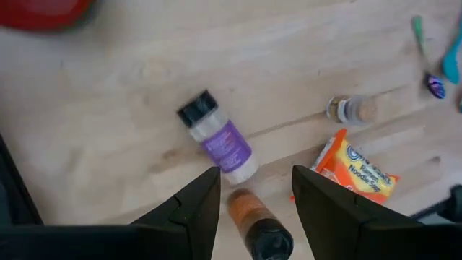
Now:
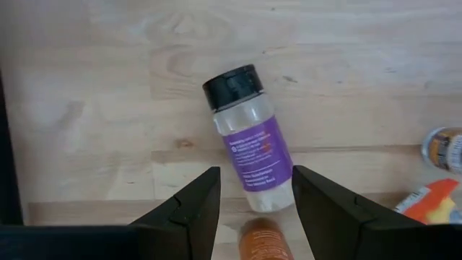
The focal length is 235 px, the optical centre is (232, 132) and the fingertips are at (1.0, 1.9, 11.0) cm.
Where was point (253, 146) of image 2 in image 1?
[222, 143]
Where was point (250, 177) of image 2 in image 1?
[225, 163]
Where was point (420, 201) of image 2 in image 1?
[331, 147]
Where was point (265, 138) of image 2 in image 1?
[228, 136]
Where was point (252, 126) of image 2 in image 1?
[217, 130]
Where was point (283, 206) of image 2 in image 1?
[250, 175]
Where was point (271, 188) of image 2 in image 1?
[240, 166]
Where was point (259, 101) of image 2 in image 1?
[218, 112]
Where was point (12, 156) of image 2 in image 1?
[31, 200]
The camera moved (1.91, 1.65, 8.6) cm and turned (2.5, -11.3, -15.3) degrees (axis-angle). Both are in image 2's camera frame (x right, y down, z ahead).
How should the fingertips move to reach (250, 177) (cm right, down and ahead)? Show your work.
Same point in image 1: (225, 163)
Lens distortion: small, but there's too little parallax to triangulate reliably
Depth ≈ 18.2 cm
Right of the camera = (x − centre x) × depth / focal length = (250 − 232) × 18.2 / 235 = 1.4 cm
Down from the camera = (y − centre y) × depth / focal length = (177 − 132) × 18.2 / 235 = 3.5 cm
Offset = (right, down, depth) − fingertips = (1.4, 3.5, 18.2) − (1.0, 1.9, 11.0) = (0.4, 1.6, 7.2) cm
Between the fingers? no
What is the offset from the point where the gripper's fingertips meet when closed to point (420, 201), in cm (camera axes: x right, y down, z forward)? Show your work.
Same point in image 1: (331, 147)
Lens distortion: small
Without the rotation = (331, 147) rotated by (-2.5, 11.3, 15.3) degrees = (381, 195)
Parallax in x = 381 − 420 = -39 px
Pixels from centre = 381 − 232 = 149 px
Depth = (focal length × move right − pixels from centre × move ahead) / parallax = (235 × 1.91 − 149 × 8.6) / (-39) = (448.85 − 1281.4) / (-39) = -832.55 / (-39) = 21.3 cm
Right of the camera ≈ 17.3 cm
Down from the camera ≈ 6.4 cm
Offset = (right, down, depth) − fingertips = (17.3, 6.4, 21.3) − (1.0, 1.9, 11.0) = (16.3, 4.5, 10.3) cm
Between the fingers? no
